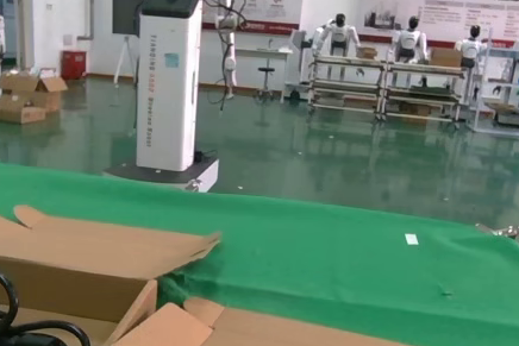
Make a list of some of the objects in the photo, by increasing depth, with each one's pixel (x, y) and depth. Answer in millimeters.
1. brown cardboard carton: [48, 94], 5058 mm
2. white humanoid robot: [469, 48], 5958 mm
3. brown cardboard carton: [439, 56], 6109 mm
4. white humanoid robot: [410, 45], 6201 mm
5. white humanoid robot: [341, 33], 6311 mm
6. black stool: [264, 94], 6775 mm
7. red box: [74, 63], 6924 mm

